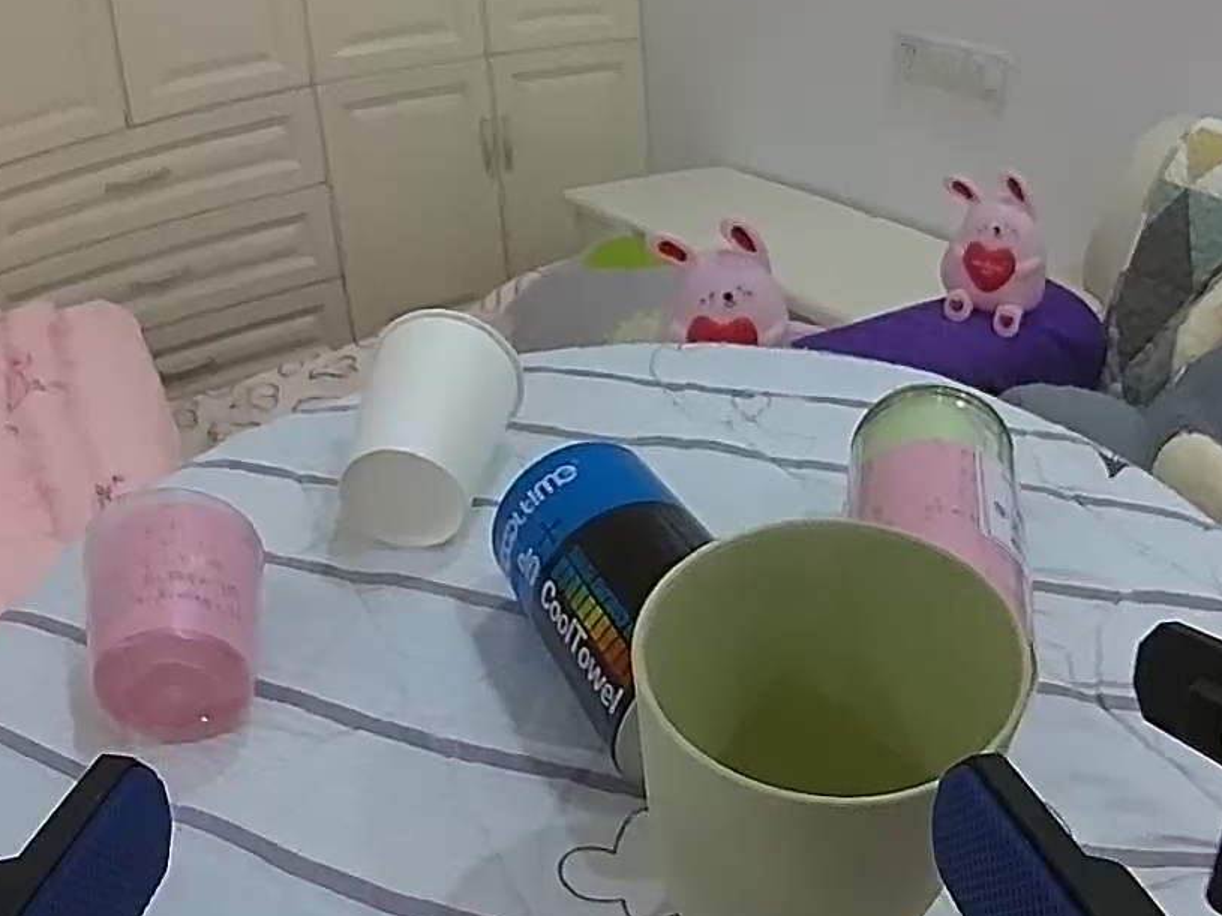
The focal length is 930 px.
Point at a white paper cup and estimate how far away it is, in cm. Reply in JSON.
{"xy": [444, 386], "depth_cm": 37.7}
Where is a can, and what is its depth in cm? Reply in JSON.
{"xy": [585, 534], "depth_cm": 28.1}
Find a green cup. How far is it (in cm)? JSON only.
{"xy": [819, 670], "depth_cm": 21.2}
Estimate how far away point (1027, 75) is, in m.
1.110
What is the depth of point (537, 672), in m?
0.309
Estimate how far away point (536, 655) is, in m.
0.316
